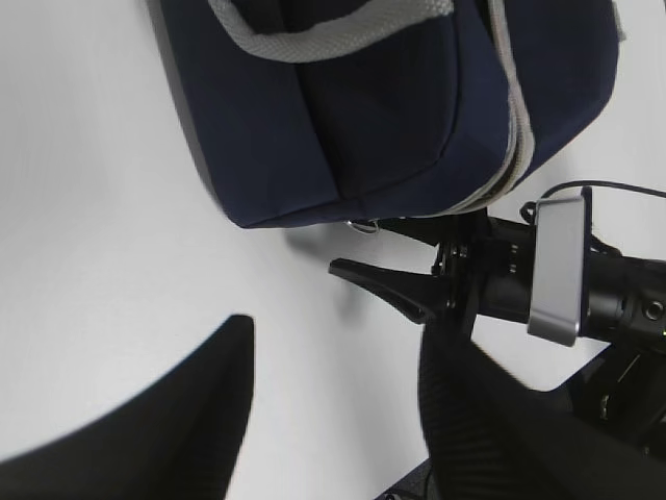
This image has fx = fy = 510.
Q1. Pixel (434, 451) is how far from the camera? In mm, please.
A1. 116 mm

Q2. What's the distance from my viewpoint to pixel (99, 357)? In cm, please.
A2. 29.5 cm

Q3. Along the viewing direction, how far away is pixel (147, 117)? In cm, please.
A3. 31.7 cm

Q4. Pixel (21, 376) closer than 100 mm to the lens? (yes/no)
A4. No

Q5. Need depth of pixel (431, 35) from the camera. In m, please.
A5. 0.176 m

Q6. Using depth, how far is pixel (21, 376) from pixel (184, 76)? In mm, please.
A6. 190 mm

